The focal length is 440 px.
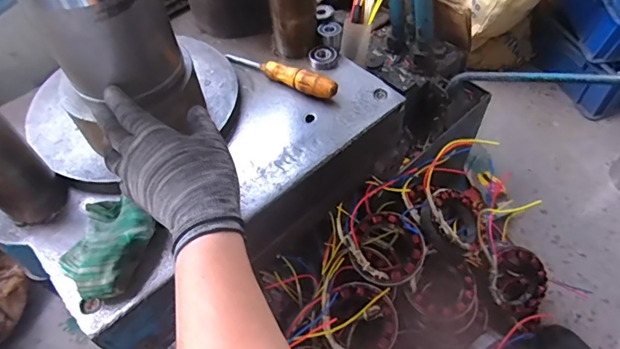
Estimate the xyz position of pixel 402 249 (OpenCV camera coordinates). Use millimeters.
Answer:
(165, 134, 780)

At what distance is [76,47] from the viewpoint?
0.41 meters

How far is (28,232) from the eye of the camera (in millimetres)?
493

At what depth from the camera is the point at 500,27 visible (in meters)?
1.06

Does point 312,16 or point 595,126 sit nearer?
point 312,16

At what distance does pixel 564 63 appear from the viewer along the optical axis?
45.37 inches

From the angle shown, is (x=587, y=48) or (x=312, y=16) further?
(x=587, y=48)

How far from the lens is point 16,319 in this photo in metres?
0.88

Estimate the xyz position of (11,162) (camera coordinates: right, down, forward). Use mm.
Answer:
(-301, -12, 449)

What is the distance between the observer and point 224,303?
0.32 m

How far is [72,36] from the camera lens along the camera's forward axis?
1.317ft

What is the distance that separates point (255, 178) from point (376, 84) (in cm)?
22.1

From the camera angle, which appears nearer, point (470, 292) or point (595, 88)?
point (470, 292)

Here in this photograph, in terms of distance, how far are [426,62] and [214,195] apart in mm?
498

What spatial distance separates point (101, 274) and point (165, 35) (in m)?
0.25

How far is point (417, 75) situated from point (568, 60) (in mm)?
643

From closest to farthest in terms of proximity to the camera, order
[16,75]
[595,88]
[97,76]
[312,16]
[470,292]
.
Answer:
[97,76] < [312,16] < [470,292] < [16,75] < [595,88]

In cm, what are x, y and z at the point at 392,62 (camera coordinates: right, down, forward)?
(14.3, -19.3, 75.6)

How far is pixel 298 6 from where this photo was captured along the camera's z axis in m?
0.59

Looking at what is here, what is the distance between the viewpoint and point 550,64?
120.4 cm

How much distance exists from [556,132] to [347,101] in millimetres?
826

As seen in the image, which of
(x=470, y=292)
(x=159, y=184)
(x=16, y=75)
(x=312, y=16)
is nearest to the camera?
(x=159, y=184)

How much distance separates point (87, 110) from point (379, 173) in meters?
0.39
